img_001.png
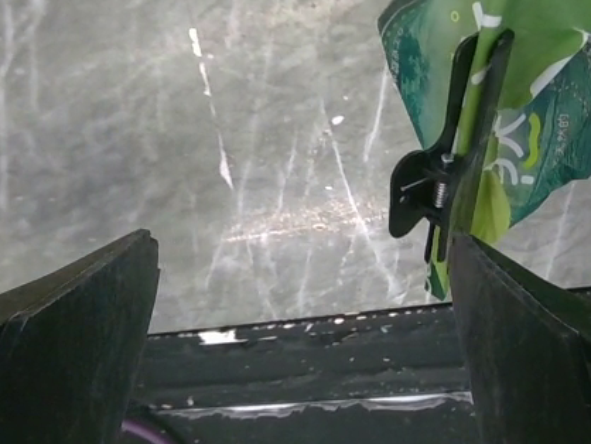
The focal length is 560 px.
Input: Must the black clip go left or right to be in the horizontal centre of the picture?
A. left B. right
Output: A.
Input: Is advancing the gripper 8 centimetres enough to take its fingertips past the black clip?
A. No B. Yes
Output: B.
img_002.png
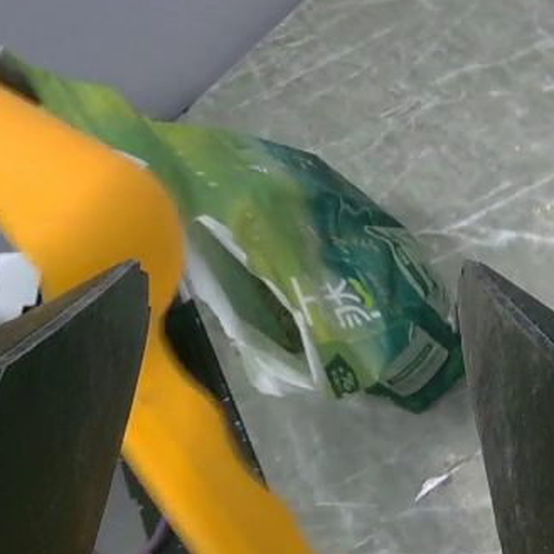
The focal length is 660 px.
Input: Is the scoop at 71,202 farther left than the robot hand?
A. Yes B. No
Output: A.
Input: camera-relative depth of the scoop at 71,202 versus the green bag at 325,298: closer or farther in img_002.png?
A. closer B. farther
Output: A.
